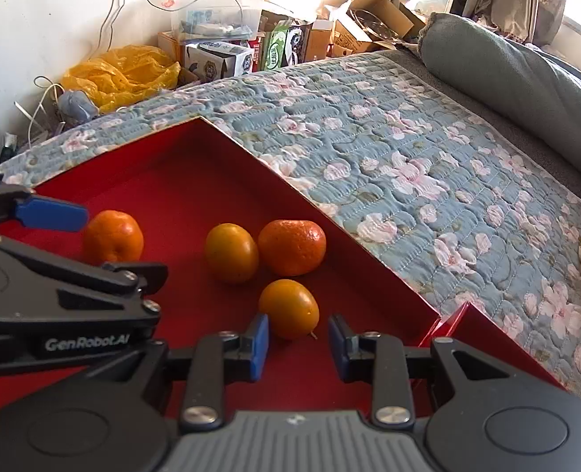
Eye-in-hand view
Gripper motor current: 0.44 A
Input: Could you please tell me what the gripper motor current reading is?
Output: It is 0.44 A.
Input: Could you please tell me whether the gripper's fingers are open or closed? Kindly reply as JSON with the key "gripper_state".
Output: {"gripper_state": "open"}
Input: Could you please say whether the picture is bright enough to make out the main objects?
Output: Yes, the lighting is bright enough to see the main objects clearly.
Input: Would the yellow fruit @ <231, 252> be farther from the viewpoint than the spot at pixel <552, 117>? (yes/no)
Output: No
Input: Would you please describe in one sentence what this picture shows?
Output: A black robotic gripper is held over a red box containing several small orange and yellow fruits, with a floral-patterned fabric and some household clutter behind it.
